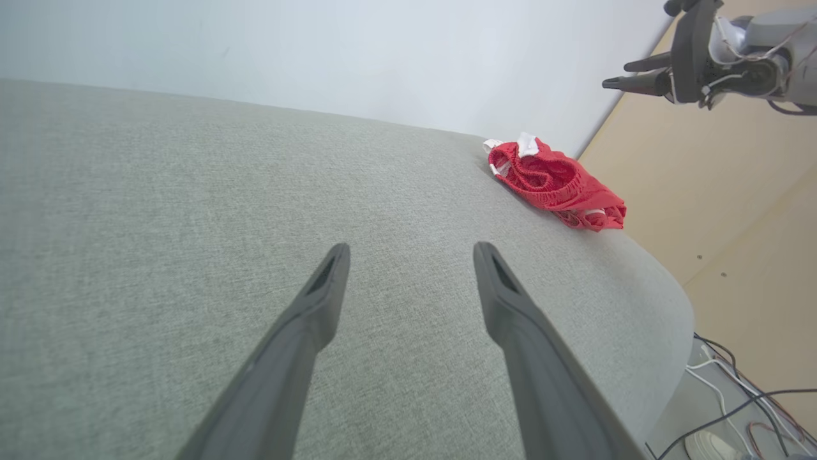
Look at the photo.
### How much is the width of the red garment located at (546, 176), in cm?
Best guess: 6.3 centimetres.

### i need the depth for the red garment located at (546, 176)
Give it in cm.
36.2 centimetres or so.

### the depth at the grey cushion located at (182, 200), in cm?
That's 17.5 centimetres.

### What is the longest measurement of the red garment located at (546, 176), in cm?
19.5 centimetres, roughly.

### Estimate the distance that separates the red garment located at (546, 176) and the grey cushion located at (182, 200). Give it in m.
Approximately 0.352 metres.

